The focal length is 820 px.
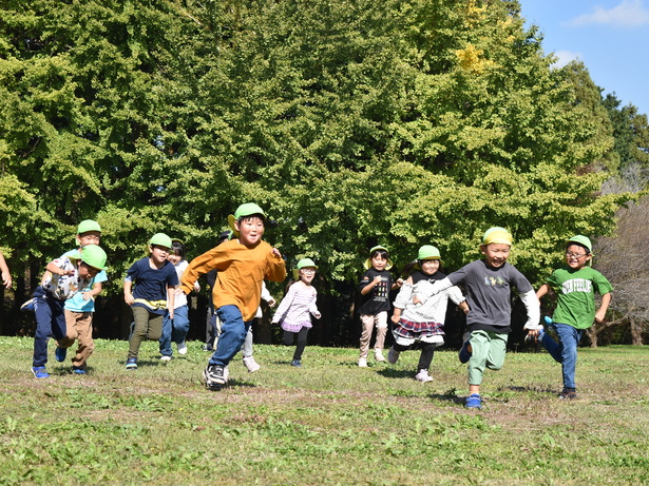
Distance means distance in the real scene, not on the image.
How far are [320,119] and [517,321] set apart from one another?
16.1m

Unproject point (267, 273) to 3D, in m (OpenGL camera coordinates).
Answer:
(-0.72, -0.39, -10.41)

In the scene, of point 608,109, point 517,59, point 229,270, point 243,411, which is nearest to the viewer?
point 243,411

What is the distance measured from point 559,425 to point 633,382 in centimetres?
704

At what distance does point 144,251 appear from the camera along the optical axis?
2855 cm

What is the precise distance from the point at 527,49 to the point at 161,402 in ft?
91.0

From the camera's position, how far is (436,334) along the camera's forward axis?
1334cm

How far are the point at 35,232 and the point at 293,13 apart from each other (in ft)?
41.1

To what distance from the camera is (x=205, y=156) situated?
28.2 m

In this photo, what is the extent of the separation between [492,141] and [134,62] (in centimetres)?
1327

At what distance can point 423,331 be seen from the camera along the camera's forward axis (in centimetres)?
1341

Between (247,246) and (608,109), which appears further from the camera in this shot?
(608,109)

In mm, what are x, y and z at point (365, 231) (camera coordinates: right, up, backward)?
(1455, 411, -28976)

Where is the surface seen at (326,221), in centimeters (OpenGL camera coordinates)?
(7, 69, -2694)

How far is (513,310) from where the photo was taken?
37.2m

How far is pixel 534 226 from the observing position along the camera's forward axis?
30.8 m

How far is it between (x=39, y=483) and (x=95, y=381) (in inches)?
212

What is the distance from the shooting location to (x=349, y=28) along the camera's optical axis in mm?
30536

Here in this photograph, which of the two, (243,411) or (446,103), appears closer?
(243,411)

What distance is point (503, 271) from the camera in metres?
10.4

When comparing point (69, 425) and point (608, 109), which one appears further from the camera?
point (608, 109)

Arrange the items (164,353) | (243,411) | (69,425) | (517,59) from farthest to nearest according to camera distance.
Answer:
1. (517,59)
2. (164,353)
3. (243,411)
4. (69,425)

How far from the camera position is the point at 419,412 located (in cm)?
894
